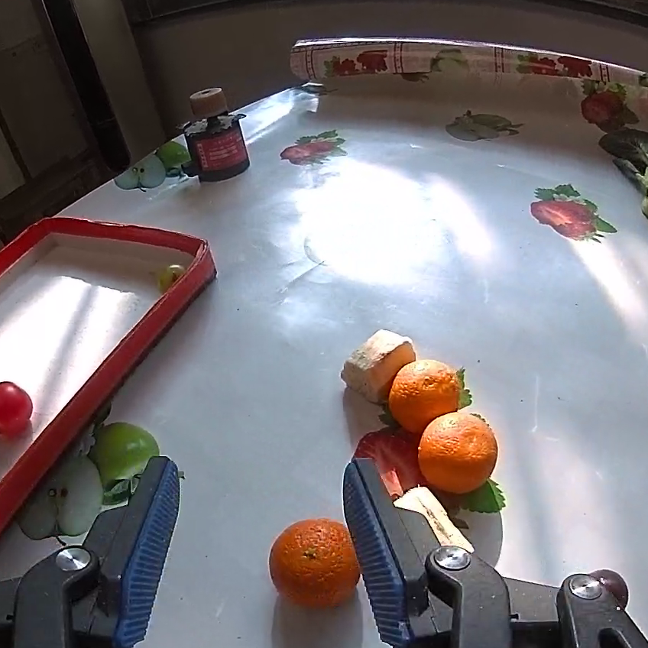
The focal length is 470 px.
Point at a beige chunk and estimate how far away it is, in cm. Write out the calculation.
Position in the image: (370, 368)
Edge pixels: (357, 391), (399, 336)
Size in pixels = sqrt((399 - 357)^2 + (391 - 336)^2) = 69 px
Real size ≈ 3.4 cm
Depth = focal length * real size / size in pixels = 470 * 3.4 / 69 = 23.2 cm
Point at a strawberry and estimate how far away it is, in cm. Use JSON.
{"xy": [391, 448], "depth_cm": 21.5}
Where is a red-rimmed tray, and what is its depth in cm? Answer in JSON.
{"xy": [69, 306], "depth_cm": 34.5}
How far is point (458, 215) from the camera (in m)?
0.330
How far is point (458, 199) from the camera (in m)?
0.347
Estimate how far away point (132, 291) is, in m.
0.342
